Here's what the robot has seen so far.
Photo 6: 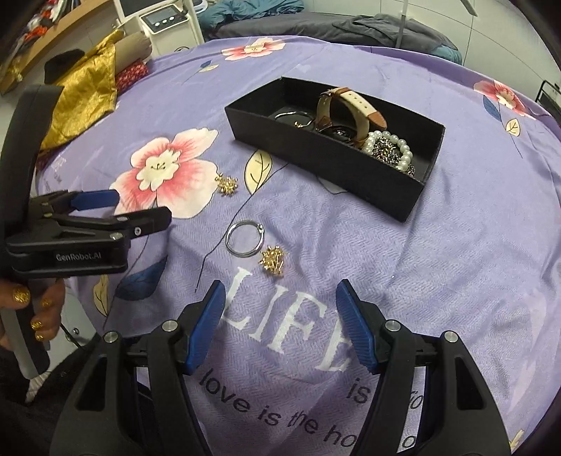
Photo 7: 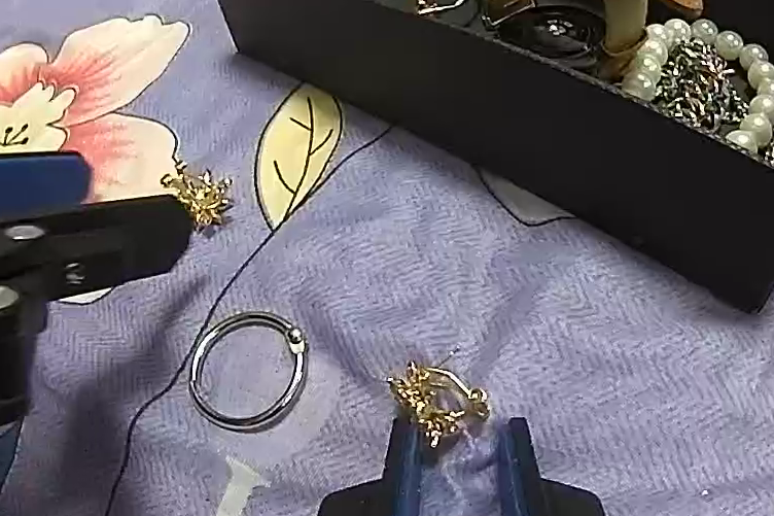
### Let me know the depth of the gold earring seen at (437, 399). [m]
From the look of it, the gold earring seen at (437, 399) is 0.129 metres from the camera.

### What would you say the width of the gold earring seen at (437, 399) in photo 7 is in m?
Width-wise, the gold earring seen at (437, 399) in photo 7 comes in at 0.014 metres.

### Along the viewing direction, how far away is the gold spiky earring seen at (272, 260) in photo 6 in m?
The z-distance from the camera to the gold spiky earring seen at (272, 260) in photo 6 is 0.141 metres.

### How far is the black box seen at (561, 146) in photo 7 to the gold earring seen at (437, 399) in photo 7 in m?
A string stretched from the black box seen at (561, 146) in photo 7 to the gold earring seen at (437, 399) in photo 7 would measure 0.063 metres.

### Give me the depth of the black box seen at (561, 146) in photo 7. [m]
Seen from the camera, the black box seen at (561, 146) in photo 7 lies at a depth of 0.141 metres.

